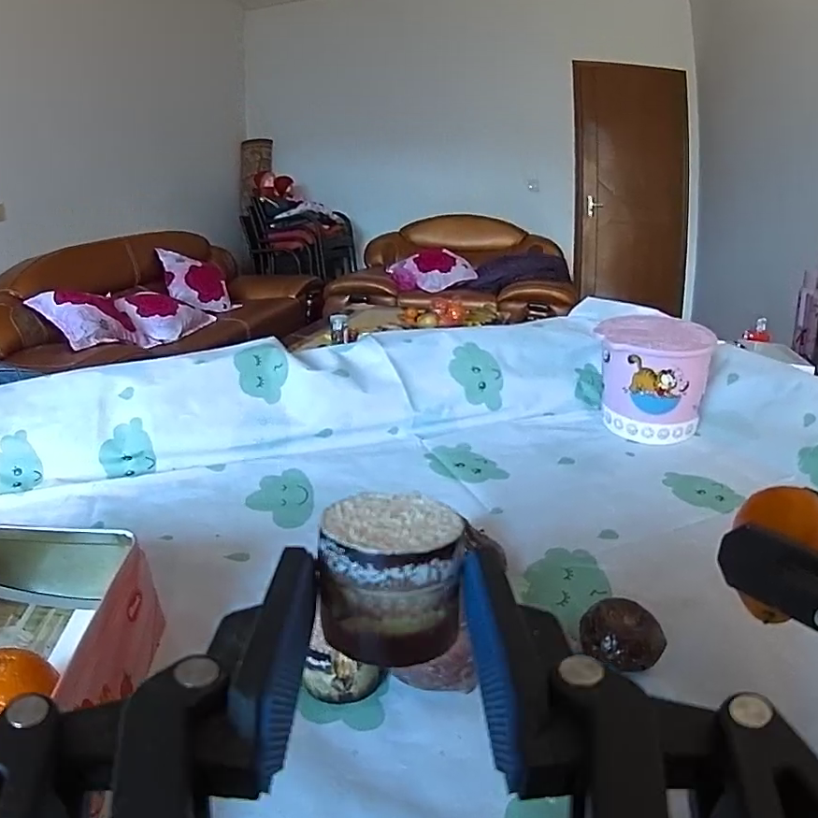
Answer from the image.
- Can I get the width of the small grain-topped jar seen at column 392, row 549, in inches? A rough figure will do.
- around 1 inch
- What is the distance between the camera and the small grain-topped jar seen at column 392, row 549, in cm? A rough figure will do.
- around 11 centimetres
